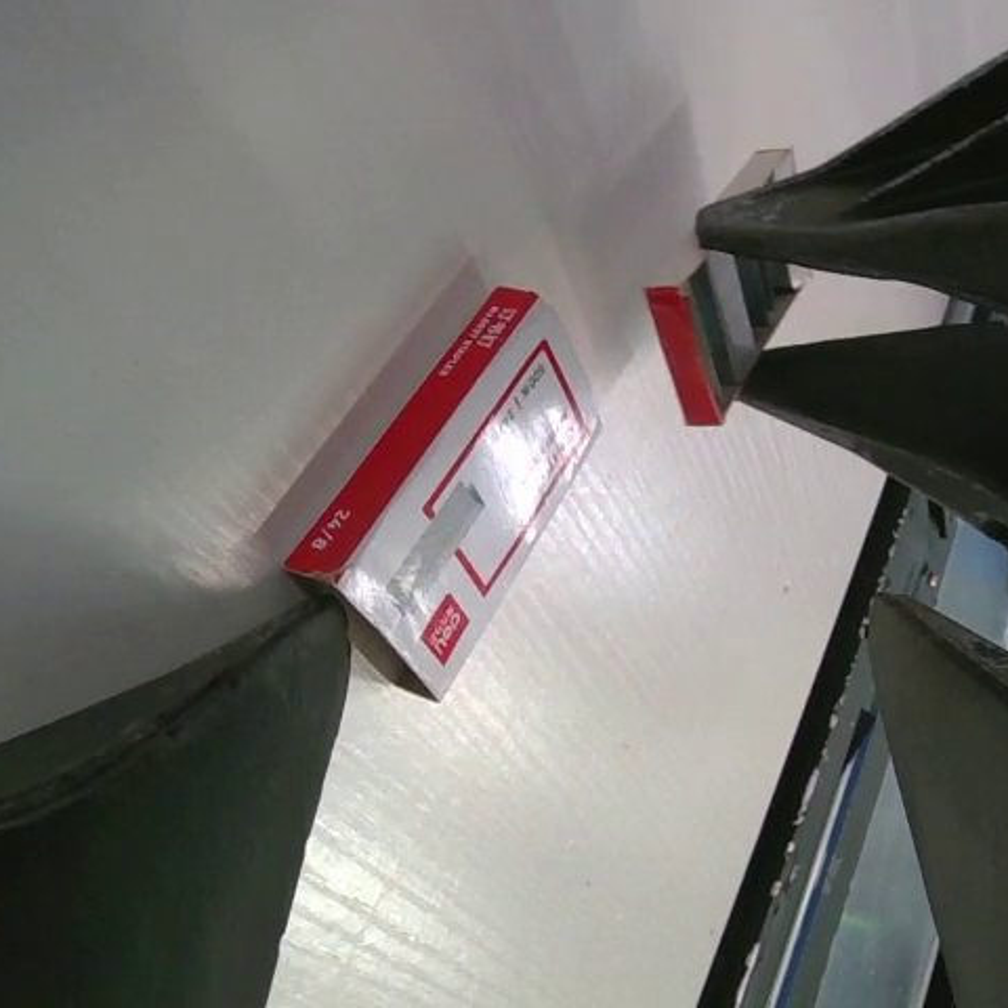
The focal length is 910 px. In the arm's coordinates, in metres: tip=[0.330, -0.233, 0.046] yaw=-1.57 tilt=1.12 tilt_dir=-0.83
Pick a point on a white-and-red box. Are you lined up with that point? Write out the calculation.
White-and-red box: pixel (421, 536)
Spot straight below the gripper: (465, 586)
Gap right in the image ≈ -0.011 m
Gap up in the image ≈ 0.012 m
Image right, in the arm's axes = (cos(yaw), sin(yaw)) = (cos(-1.57), sin(-1.57)) = (0.001, -1.000)
Image up, in the arm's axes = (-sin(yaw), cos(yaw)) = (1.000, 0.001)
Move = gap right × image right + gap up × image up = -0.011 × (0.001, -1.000) + 0.012 × (1.000, 0.001) = (0.012, 0.011) m
Goal = tip + move = (0.330, -0.233) + (0.012, 0.011) = (0.342, -0.222) m
Length of the move = √(0.012² + 0.011²) = 0.016 m
Lined up (within 0.02 m)? 0.016 < 0.02, so yes
